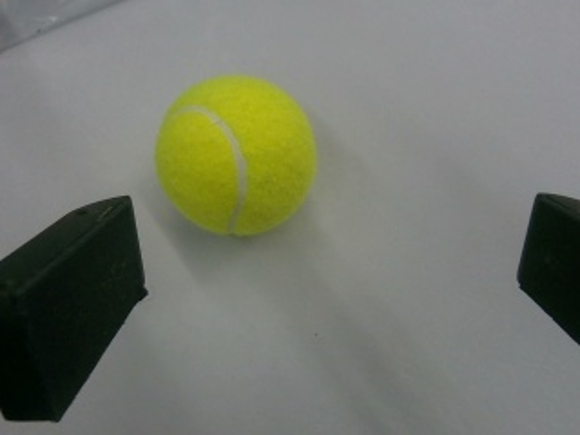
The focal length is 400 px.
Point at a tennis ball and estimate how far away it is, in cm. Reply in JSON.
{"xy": [236, 144], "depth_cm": 13.8}
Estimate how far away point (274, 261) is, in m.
0.18
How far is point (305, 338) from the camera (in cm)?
17.1
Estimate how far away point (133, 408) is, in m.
0.16
